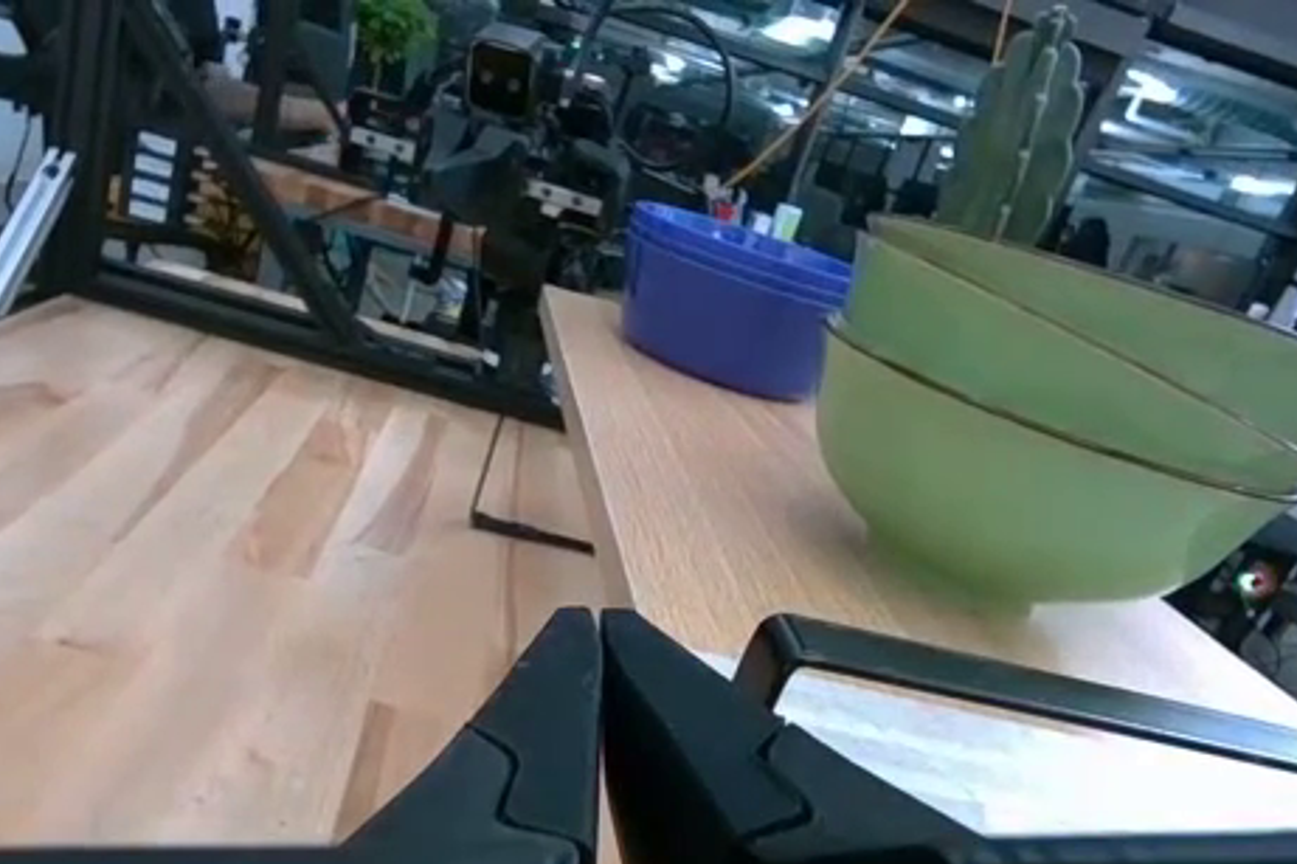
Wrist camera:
To fit around the green-sided bowl @ column 943, row 327, the fingers should spread 19 mm.
The camera is separated from the green-sided bowl @ column 943, row 327 by 207 mm.
